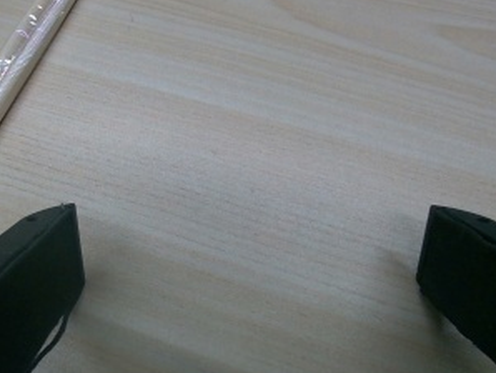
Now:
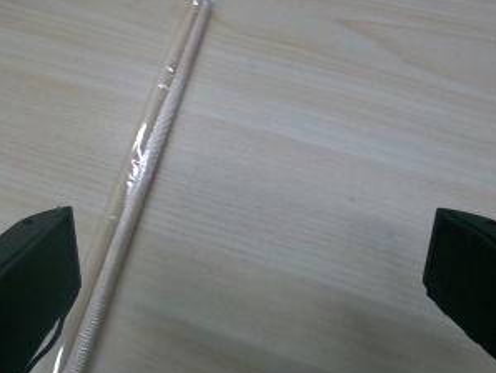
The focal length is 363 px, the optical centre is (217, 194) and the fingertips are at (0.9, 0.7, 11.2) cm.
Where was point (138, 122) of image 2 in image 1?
out of view
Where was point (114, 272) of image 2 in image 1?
out of view
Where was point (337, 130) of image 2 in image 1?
[210, 83]
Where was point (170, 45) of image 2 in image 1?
out of view
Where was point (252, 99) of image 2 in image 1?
[124, 51]
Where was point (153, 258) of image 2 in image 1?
out of view
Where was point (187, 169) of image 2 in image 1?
[38, 121]
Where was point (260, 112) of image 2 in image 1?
[130, 64]
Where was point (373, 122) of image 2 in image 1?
[251, 75]
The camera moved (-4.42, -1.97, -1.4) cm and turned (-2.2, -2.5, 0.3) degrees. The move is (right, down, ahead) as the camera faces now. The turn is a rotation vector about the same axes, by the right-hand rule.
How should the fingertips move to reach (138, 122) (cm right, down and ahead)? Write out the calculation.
Match in image 1: out of view, so can't triangulate
Depth by eye ~ 14.8 cm
Right of the camera = (x - centre x) * depth / focal length = (138 - 217) * 14.8 / 363 = -3.2 cm
Down from the camera = (y - centre y) * depth / focal length = (122 - 194) * 14.8 / 363 = -2.9 cm
Offset = (right, down, depth) - fingertips = (-3.2, -2.9, 14.8) - (0.9, 0.7, 11.2) = (-4.1, -3.6, 3.6) cm
Would closing now pinch that exact spot? no
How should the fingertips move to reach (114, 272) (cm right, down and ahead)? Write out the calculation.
Match in image 1: out of view, so can't triangulate
Depth by eye ~ 12.2 cm
Right of the camera = (x - centre x) * depth / focal length = (114 - 217) * 12.2 / 363 = -3.5 cm
Down from the camera = (y - centre y) * depth / focal length = (272 - 194) * 12.2 / 363 = 2.6 cm
Offset = (right, down, depth) - fingertips = (-3.5, 2.6, 12.2) - (0.9, 0.7, 11.2) = (-4.4, 1.9, 1.0) cm
Would closing now pinch that exact spot? no
